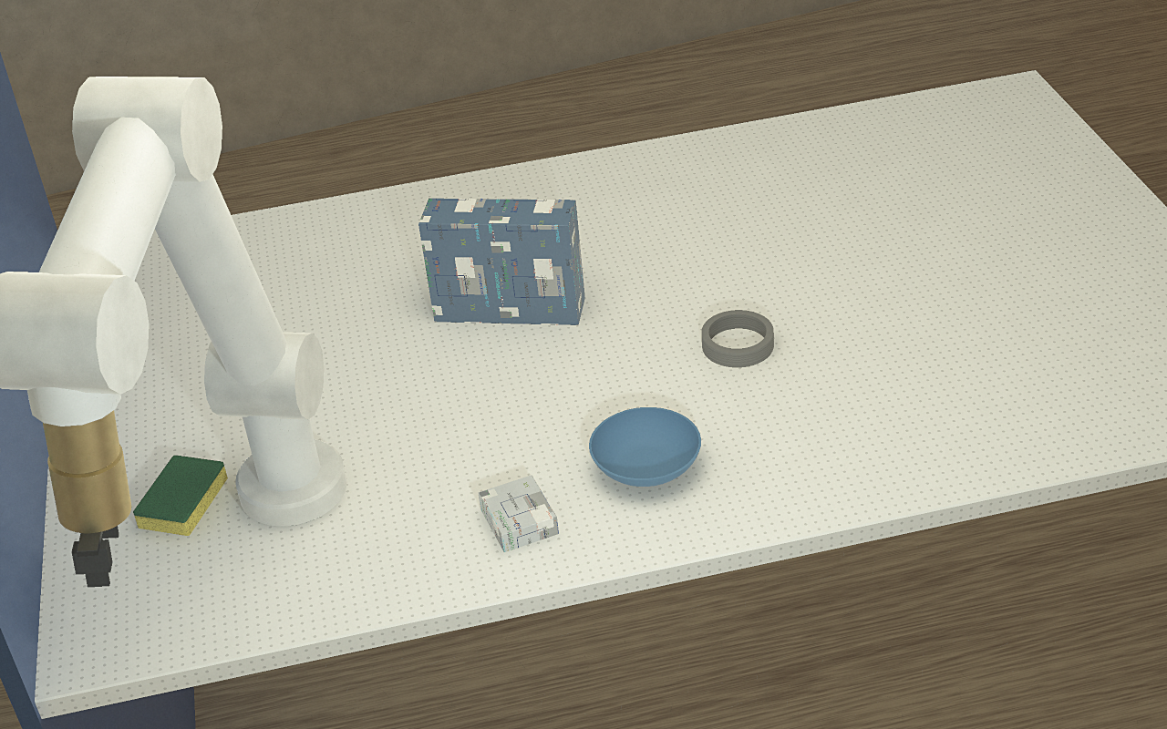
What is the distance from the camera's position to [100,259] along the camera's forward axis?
1428 mm

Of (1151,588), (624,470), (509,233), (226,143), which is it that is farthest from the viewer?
(226,143)

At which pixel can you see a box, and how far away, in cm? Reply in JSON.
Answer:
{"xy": [518, 513], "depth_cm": 193.8}

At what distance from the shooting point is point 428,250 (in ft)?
7.305

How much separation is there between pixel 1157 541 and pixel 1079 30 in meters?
2.088

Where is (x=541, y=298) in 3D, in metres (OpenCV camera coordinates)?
(-0.057, -0.089, 2.249)

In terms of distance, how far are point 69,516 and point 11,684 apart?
38.5cm

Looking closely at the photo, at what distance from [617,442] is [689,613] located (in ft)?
3.580

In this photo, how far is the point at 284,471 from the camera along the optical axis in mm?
1973

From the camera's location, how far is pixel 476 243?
220.9cm

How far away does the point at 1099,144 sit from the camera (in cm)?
253.3

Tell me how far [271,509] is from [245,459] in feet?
0.478

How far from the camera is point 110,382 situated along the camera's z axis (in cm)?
138.2

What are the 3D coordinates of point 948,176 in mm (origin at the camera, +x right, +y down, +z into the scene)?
(546, -281, 2495)

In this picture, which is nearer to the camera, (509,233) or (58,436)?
(58,436)

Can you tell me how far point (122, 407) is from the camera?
220.3cm

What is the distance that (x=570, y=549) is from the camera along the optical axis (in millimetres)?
1924

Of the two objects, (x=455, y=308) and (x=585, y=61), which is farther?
(x=585, y=61)

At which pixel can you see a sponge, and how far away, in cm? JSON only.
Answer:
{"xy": [180, 495], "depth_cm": 201.1}
